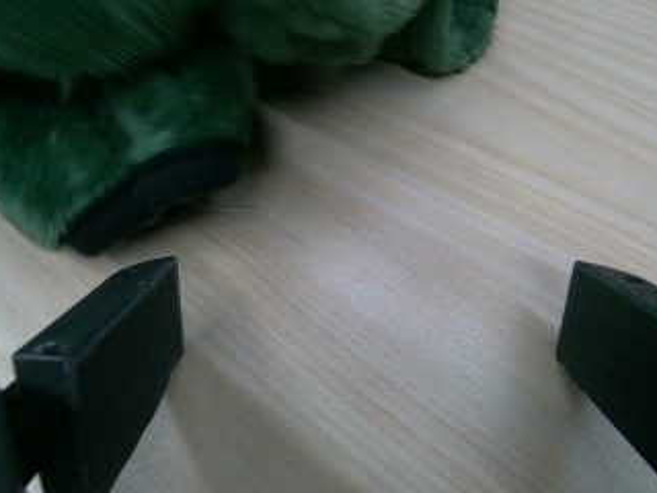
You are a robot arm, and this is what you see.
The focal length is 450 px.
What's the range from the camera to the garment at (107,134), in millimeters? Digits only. 96
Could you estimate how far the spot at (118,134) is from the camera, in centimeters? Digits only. 9.6
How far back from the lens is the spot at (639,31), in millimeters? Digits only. 155
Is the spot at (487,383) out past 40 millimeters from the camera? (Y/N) Y
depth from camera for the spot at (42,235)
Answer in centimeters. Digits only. 9.8
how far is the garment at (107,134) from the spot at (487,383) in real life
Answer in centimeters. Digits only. 9.9
